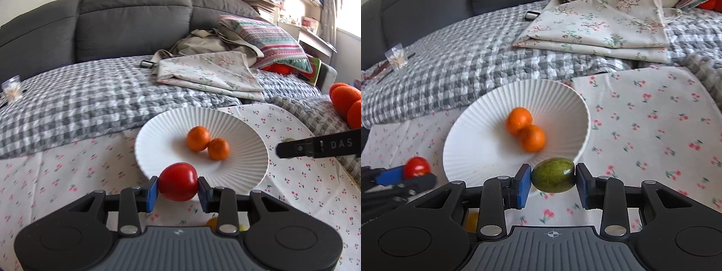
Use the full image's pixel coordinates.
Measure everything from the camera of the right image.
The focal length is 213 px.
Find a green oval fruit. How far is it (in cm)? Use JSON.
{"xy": [552, 174], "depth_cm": 12.8}
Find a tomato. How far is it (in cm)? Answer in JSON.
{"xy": [417, 167], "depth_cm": 18.8}
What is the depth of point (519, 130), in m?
0.29
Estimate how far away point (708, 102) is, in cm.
23.9
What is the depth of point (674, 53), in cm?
33.4
